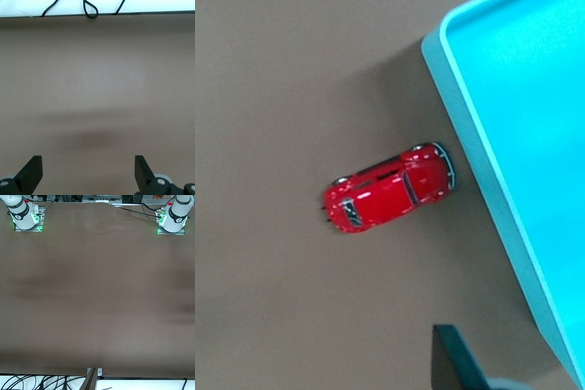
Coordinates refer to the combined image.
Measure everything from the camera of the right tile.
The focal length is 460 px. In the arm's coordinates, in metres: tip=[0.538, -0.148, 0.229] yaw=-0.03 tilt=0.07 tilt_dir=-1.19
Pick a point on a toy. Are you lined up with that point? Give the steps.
Toy: pixel (388, 188)
Spot straight below the gripper: (309, 189)
Gap right in the image ≈ 0.063 m
Gap up in the image ≈ 0.007 m
Image right, in the arm's axes = (cos(yaw), sin(yaw)) = (cos(-0.03), sin(-0.03)) = (1.000, -0.030)
Image up, in the arm's axes = (-sin(yaw), cos(yaw)) = (0.030, 1.000)
Move = gap right × image right + gap up × image up = 0.063 × (1.000, -0.030) + 0.007 × (0.030, 1.000) = (0.063, 0.005) m
Goal = tip + move = (0.538, -0.148) + (0.063, 0.005) = (0.601, -0.143) m
Length of the move = √(0.063² + 0.005²) = 0.063 m
Lined up (within 0.02 m)? 0.063 ≥ 0.02, so no
